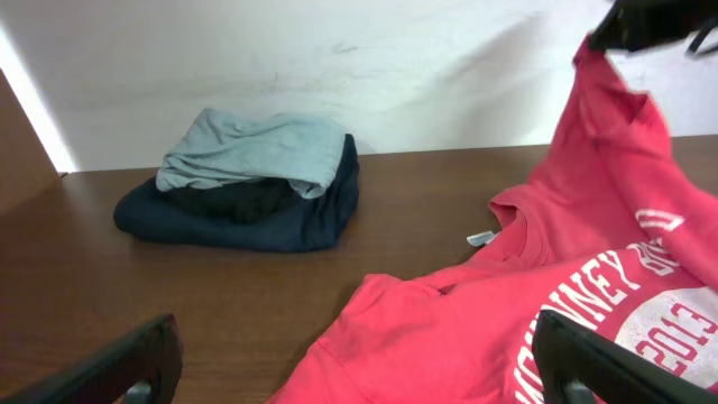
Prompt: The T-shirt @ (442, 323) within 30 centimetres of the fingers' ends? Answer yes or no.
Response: yes

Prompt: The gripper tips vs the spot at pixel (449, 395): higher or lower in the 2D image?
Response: higher

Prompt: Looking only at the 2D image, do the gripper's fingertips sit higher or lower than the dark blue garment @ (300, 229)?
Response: lower

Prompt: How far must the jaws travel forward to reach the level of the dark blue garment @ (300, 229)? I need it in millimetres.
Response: 271 millimetres

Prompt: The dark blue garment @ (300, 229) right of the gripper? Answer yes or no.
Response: no

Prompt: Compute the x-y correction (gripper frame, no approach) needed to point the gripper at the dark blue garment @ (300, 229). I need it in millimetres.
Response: left: 64 millimetres / down: 127 millimetres

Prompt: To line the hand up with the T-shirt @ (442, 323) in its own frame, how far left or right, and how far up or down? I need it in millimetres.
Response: right: 62 millimetres / down: 127 millimetres

